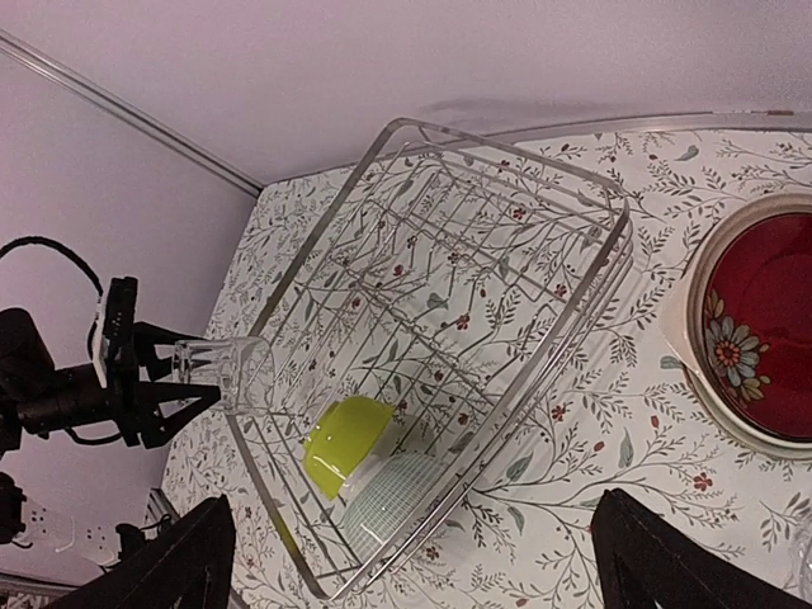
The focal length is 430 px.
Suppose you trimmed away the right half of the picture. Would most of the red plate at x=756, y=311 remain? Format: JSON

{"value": "no"}

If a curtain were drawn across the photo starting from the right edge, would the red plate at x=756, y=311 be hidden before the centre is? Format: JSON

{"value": "yes"}

